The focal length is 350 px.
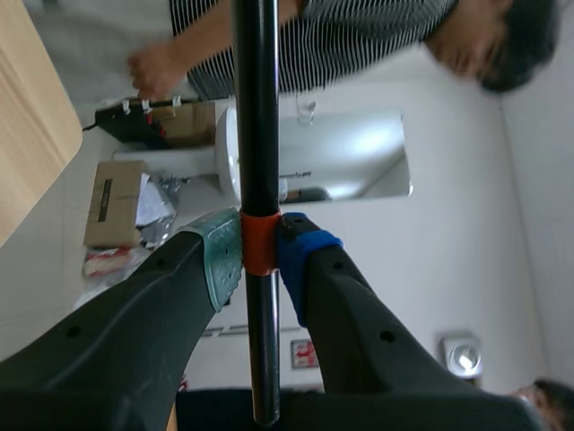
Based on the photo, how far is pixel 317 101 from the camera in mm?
2478

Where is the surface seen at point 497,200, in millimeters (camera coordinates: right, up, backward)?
(1411, 87, -2401)

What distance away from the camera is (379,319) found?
0.228 feet

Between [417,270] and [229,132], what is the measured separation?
4.963 feet

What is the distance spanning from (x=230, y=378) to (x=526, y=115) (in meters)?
2.463

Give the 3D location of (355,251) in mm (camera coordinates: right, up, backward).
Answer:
(424, -260, -2374)

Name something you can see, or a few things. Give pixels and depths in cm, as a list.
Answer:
- rod [256,108]: 10.5 cm

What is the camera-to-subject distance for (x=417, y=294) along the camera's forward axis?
7.639ft

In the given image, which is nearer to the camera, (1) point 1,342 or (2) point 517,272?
(1) point 1,342

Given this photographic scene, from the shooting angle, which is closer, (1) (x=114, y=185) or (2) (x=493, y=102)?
(1) (x=114, y=185)

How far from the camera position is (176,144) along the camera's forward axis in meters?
2.366

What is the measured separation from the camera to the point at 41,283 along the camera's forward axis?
1.481 m

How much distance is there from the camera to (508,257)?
2357mm

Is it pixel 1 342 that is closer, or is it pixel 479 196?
pixel 1 342

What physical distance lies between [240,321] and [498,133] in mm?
2167

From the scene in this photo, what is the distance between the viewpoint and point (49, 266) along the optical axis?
1.534 metres

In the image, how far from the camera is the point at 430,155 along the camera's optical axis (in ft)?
7.995

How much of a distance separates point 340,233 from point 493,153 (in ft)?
3.989
